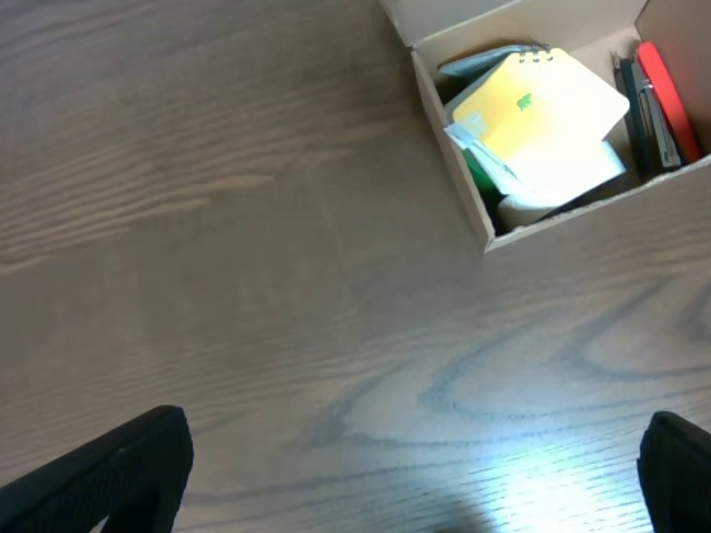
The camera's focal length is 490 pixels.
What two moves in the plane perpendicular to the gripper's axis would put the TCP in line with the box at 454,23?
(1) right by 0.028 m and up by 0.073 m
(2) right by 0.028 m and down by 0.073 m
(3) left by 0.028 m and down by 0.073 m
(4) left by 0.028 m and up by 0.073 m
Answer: (1) right by 0.028 m and up by 0.073 m
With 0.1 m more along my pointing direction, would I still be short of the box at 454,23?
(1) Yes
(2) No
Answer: (1) Yes
